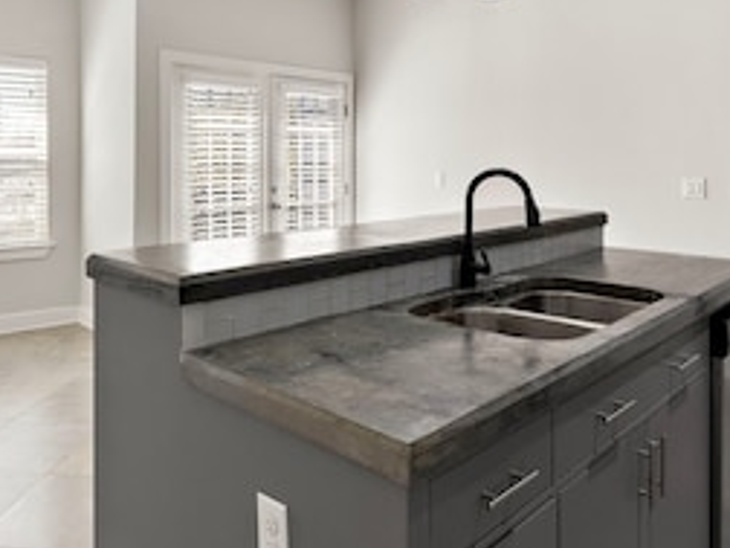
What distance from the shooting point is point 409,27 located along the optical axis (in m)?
5.89

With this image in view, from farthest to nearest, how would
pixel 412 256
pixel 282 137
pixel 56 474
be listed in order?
pixel 282 137 > pixel 56 474 > pixel 412 256

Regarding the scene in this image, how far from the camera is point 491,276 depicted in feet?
7.86

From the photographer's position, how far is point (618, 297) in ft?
7.75

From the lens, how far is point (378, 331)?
5.70 ft

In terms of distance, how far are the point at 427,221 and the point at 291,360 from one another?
1341 mm

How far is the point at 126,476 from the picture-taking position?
5.80 feet

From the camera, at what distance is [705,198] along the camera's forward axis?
4.49 m

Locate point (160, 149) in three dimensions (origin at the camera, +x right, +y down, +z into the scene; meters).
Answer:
(-1.47, -0.92, 5.01)

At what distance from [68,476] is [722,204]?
152 inches

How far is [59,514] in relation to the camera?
9.45ft

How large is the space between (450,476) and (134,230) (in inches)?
168

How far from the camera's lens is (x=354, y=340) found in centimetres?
166

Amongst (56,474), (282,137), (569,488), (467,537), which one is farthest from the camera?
(282,137)

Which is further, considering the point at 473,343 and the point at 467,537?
the point at 473,343

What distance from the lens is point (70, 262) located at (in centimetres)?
567

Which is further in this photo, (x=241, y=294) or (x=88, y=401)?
(x=88, y=401)

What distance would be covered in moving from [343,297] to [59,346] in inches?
153

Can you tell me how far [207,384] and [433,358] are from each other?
0.46 meters

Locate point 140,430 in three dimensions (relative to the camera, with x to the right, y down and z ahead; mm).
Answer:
(-518, 341, 1693)

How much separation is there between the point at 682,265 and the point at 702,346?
597 mm

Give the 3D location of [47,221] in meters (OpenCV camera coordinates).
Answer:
(-2.47, -0.44, 5.47)

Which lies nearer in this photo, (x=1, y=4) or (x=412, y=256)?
(x=412, y=256)
